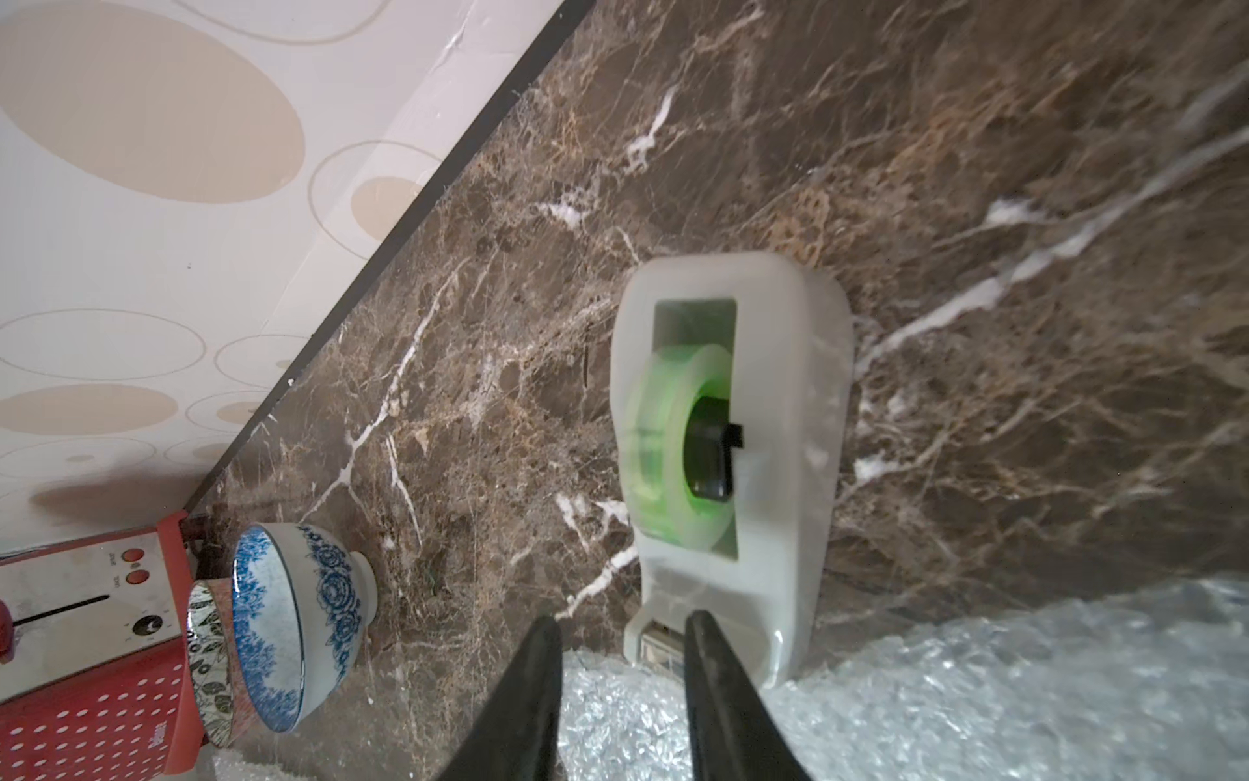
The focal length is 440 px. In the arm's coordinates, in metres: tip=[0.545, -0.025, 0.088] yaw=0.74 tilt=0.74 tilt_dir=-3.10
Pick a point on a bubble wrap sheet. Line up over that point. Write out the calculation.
Bubble wrap sheet: pixel (1077, 690)
Going straight down, the gripper lands at: (703, 572)
Gap right in the image ≈ 0.083 m
Gap up in the image ≈ -0.015 m
Image right, in the arm's axes = (cos(yaw), sin(yaw)) = (cos(0.74), sin(0.74)) = (0.738, 0.674)
Image up, in the arm's axes = (-sin(yaw), cos(yaw)) = (-0.674, 0.738)
Move = gap right × image right + gap up × image up = 0.083 × (0.738, 0.674) + (-0.015) × (-0.674, 0.738) = (0.071, 0.045) m
Target = tip + move = (0.545, -0.025) + (0.071, 0.045) = (0.616, 0.020) m
Length of the move = √(0.071² + 0.045²) = 0.084 m
Already lined up (within 0.02 m)? 0.084 ≥ 0.02, so no
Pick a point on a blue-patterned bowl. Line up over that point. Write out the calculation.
Blue-patterned bowl: pixel (306, 587)
Going straight down, the gripper lands at: (703, 572)
Gap right in the image ≈ -0.230 m
Gap up in the image ≈ -0.057 m
Image right, in the arm's axes = (cos(yaw), sin(yaw)) = (cos(0.74), sin(0.74)) = (0.738, 0.674)
Image up, in the arm's axes = (-sin(yaw), cos(yaw)) = (-0.674, 0.738)
Move = gap right × image right + gap up × image up = -0.230 × (0.738, 0.674) + (-0.057) × (-0.674, 0.738) = (-0.131, -0.197) m
Target = tip + move = (0.545, -0.025) + (-0.131, -0.197) = (0.414, -0.222) m
Length of the move = √((-0.131)² + (-0.197)²) = 0.237 m
Already lined up (within 0.02 m)? 0.237 ≥ 0.02, so no
